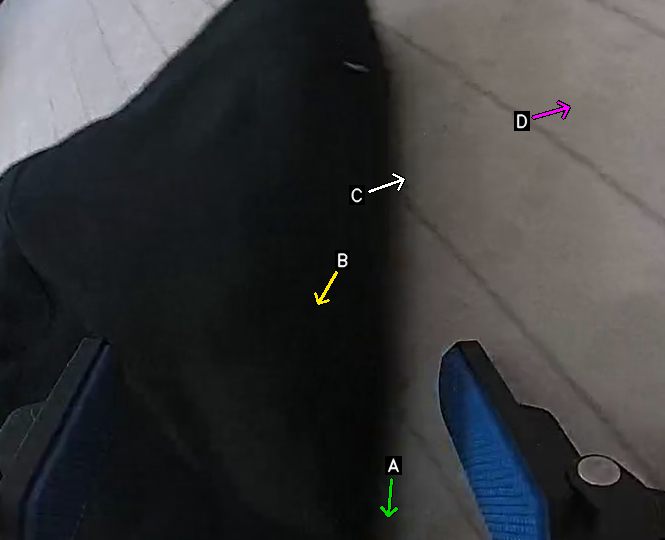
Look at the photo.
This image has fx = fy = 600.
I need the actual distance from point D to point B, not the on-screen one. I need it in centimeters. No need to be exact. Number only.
8
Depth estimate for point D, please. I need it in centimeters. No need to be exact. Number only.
13
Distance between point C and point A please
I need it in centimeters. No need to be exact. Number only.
9
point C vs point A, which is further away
point C
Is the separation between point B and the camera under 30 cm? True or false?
True
